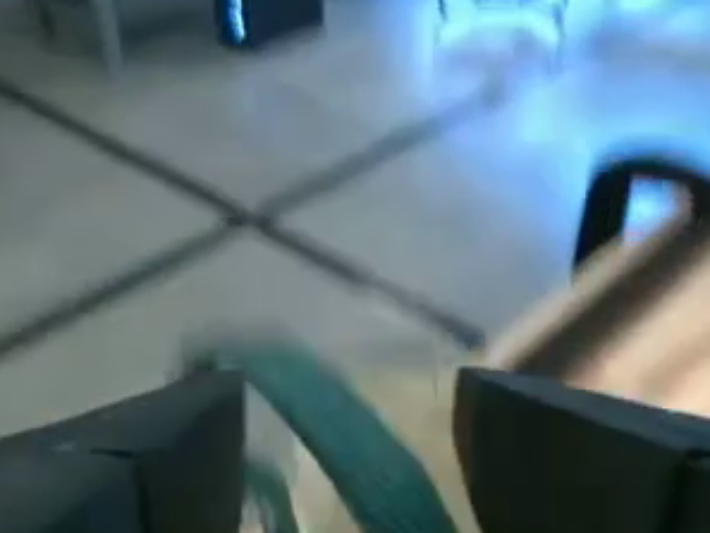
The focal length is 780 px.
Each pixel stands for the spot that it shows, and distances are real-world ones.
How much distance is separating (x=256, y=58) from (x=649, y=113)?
5.272ft

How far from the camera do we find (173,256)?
2.095m

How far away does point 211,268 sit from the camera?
6.706 ft

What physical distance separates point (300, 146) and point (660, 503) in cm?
260.4

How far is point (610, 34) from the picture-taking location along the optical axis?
3391 mm

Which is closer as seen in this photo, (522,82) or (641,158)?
(641,158)

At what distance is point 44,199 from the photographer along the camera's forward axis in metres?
2.392

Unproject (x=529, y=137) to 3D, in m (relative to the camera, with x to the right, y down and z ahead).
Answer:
(0.566, -0.425, 2.613)

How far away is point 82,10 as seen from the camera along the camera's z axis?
138.61 inches

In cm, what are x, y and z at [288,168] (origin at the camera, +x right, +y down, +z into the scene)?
(-22.2, -31.6, 250.1)

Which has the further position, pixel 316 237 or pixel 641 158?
pixel 316 237

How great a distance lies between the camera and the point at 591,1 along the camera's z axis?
12.322ft

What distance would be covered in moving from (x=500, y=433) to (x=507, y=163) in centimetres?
244.1

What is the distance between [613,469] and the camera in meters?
0.079

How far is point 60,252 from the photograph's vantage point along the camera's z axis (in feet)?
7.013

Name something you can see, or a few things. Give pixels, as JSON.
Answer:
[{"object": "green handle", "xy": [357, 462]}]

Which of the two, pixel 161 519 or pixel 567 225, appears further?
pixel 567 225

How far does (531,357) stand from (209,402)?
1.207 ft
